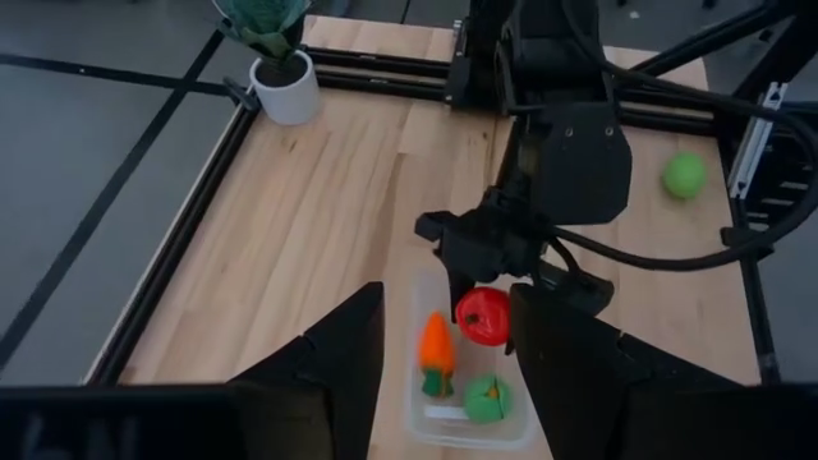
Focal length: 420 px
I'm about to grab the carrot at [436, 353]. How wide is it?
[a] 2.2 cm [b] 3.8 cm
[b]
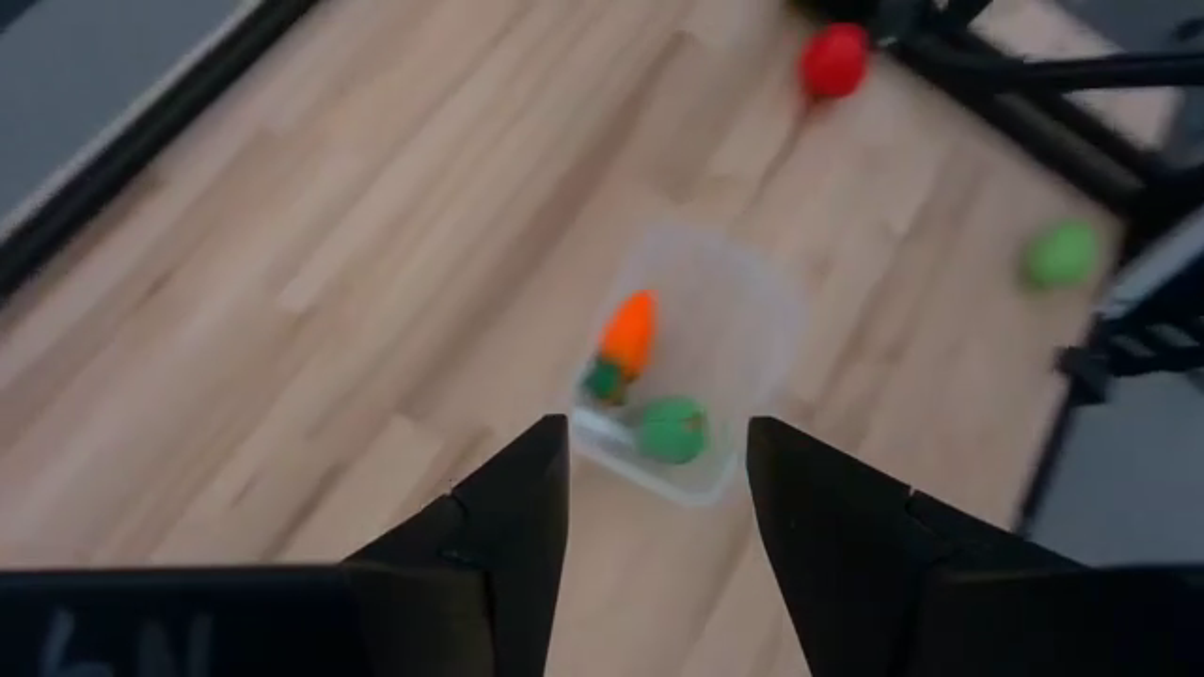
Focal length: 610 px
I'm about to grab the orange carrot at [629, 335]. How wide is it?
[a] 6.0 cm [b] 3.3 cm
[b]
